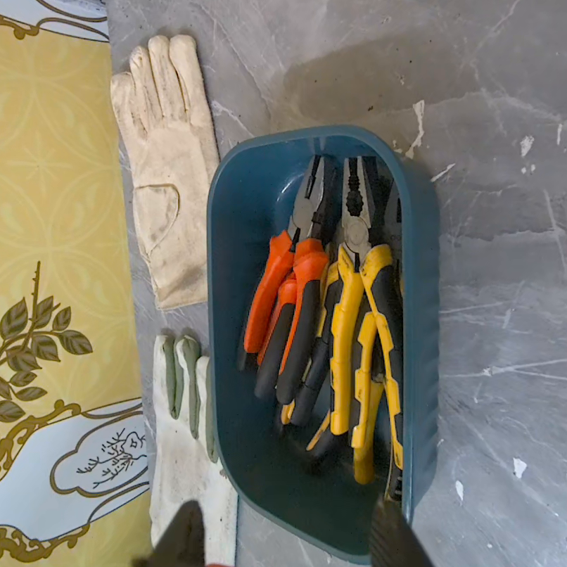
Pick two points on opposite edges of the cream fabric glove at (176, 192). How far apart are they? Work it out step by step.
Real span ≈ 24.0 cm
Edges: (149, 40), (196, 302)
Apparent span = √((196 - 149)² + (302 - 40)²) = 266 px
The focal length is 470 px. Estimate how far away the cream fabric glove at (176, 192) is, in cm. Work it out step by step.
Depth = focal length · real span / apparent span = 470 · 24.0 / 266 = 42.4 cm
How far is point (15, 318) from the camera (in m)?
0.495
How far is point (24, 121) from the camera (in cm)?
49.4
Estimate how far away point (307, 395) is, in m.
0.324
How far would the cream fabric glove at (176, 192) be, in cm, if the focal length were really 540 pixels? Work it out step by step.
Depth = focal length · real span / apparent span = 540 · 24.0 / 266 = 48.7 cm
